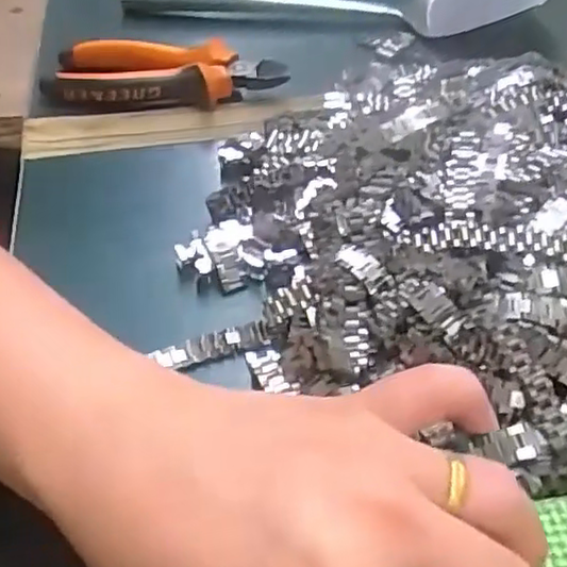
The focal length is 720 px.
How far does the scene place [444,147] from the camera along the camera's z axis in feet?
1.155

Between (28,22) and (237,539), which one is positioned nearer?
(237,539)

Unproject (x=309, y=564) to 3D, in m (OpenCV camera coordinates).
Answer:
(0.006, 0.064, 0.173)

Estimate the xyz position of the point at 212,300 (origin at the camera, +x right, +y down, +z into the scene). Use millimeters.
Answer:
(-34, 8, 345)

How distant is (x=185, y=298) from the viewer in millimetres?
348

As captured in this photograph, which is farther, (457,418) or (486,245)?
(486,245)

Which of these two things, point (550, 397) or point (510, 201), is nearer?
point (550, 397)

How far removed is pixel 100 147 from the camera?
42.4 cm

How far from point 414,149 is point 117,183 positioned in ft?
0.531

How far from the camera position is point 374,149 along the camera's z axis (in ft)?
1.206

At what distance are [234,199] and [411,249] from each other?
0.105 m

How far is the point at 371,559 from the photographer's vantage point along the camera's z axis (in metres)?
0.172

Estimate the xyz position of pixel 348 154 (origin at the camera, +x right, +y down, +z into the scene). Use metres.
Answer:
(0.033, -0.066, 0.365)

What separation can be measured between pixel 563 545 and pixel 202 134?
0.287 metres

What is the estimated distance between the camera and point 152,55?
454 millimetres

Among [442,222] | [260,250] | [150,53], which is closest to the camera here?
[442,222]

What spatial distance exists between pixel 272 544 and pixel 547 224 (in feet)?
0.663

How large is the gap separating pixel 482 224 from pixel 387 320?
0.062 m

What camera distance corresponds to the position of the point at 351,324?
305mm

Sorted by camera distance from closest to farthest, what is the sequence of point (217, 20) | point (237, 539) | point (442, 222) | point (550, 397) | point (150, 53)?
point (237, 539) < point (550, 397) < point (442, 222) < point (150, 53) < point (217, 20)

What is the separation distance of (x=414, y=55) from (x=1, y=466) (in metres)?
0.381

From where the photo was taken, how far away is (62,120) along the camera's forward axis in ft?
1.425

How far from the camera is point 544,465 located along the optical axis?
276mm
